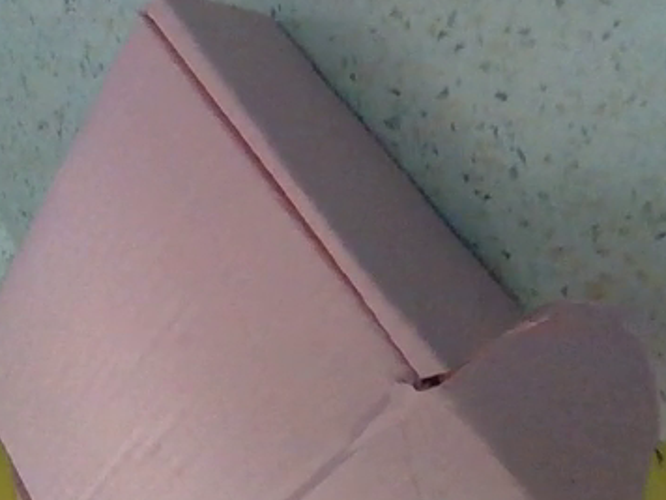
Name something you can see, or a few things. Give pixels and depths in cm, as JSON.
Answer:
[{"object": "box", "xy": [219, 349], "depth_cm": 15.9}]

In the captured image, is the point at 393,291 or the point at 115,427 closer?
the point at 393,291

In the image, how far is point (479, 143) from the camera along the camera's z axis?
0.534ft

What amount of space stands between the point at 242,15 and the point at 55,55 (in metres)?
0.107

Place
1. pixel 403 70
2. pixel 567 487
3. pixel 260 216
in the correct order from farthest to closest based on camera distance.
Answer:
pixel 403 70
pixel 260 216
pixel 567 487

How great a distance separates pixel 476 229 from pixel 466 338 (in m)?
0.036

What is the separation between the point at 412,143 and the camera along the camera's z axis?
173 mm

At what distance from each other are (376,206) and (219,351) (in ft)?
0.151

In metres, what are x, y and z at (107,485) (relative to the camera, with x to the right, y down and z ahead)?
(-0.059, 0.061, 0.193)

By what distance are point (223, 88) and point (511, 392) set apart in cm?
8.0

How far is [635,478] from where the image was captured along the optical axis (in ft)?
0.429

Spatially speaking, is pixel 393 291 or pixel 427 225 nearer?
pixel 393 291

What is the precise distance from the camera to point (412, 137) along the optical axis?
172 mm

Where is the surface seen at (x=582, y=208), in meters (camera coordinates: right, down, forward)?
(0.051, -0.009, 0.152)

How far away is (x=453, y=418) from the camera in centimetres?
12.8

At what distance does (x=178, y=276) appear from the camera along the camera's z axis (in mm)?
163

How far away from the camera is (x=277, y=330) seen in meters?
0.149

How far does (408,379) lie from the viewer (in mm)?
132
